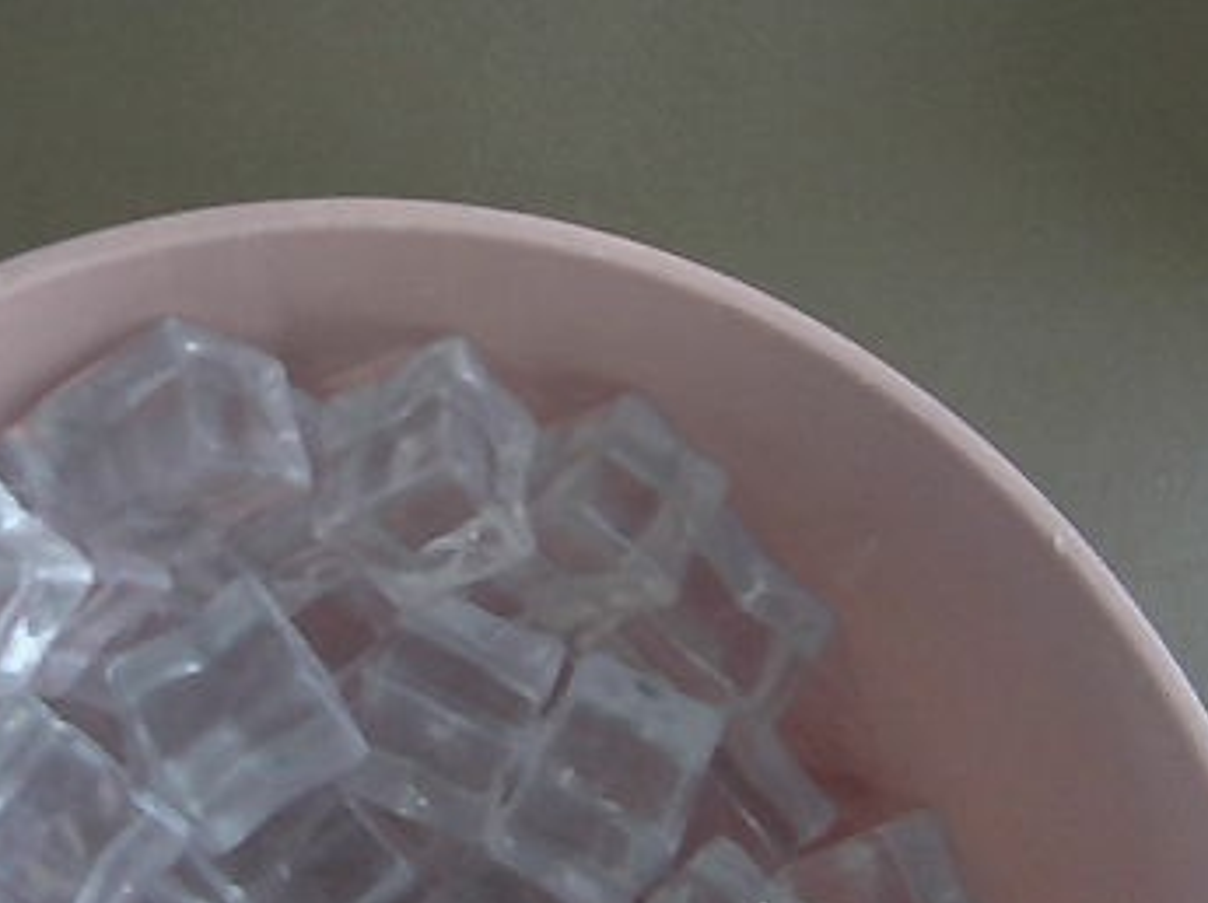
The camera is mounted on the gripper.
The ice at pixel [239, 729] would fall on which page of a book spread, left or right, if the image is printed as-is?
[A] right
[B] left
[B]
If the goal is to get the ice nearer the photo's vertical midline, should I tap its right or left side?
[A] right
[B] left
[B]
